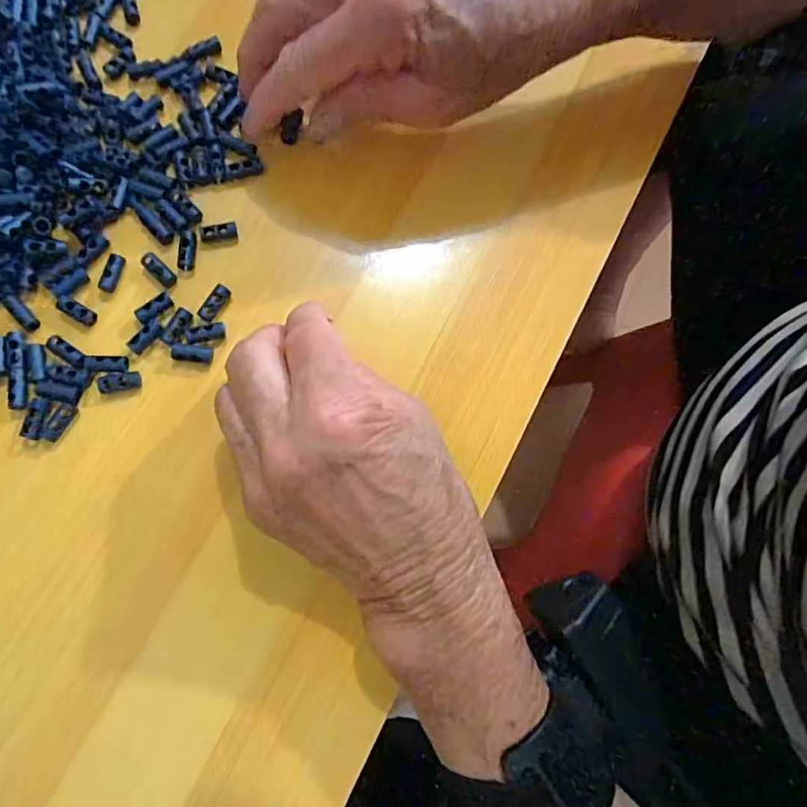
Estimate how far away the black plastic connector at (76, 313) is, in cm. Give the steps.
Edge pixels: (56, 298), (95, 323)
Physical size ≈ 2.2 cm
Size in pixels = √((95 - 56)² + (323 - 298)²) = 46 px
Focal length ≈ 530 px
Distance = focal length × physical size / size in pixels = 530 × 2.2 / 46 = 25.3 cm
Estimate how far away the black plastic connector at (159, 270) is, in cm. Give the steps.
Edge pixels: (143, 255), (174, 286)
Physical size ≈ 2.1 cm
Size in pixels = √((174 - 143)² + (286 - 255)²) = 44 px
Distance = focal length × physical size / size in pixels = 530 × 2.1 / 44 = 25.3 cm
